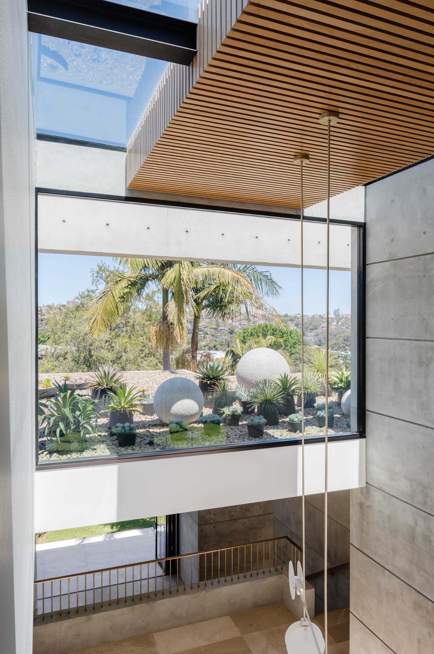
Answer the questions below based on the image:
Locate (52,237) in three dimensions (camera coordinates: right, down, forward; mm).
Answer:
(-1728, -937, 4699)

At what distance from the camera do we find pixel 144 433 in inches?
197

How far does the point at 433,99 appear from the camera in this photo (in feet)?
9.20

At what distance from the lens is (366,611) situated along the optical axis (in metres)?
5.43

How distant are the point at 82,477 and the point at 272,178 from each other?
142 inches

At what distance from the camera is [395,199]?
521cm

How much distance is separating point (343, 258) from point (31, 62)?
4.16 meters

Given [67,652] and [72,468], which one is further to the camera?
[67,652]

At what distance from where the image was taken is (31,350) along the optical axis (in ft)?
10.5

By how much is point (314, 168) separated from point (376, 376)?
2719 millimetres

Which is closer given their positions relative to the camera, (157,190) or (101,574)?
(157,190)

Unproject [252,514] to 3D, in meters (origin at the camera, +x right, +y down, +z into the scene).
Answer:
(0.74, 3.93, 9.37)

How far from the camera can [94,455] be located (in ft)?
15.6

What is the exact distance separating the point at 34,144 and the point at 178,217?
1682 mm

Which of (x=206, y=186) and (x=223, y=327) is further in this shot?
(x=223, y=327)

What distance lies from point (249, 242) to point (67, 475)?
3.35 metres

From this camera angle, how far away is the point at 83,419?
4762mm

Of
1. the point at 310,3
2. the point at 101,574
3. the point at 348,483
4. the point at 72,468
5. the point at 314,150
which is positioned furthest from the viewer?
the point at 101,574

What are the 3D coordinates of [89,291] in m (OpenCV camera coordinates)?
(-1.44, -0.41, 5.07)

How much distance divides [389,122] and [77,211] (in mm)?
3170

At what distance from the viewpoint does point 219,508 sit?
902cm

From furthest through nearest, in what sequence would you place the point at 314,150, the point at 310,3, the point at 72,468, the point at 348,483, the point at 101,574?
the point at 101,574
the point at 348,483
the point at 72,468
the point at 314,150
the point at 310,3

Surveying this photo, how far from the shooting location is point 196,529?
28.9 feet
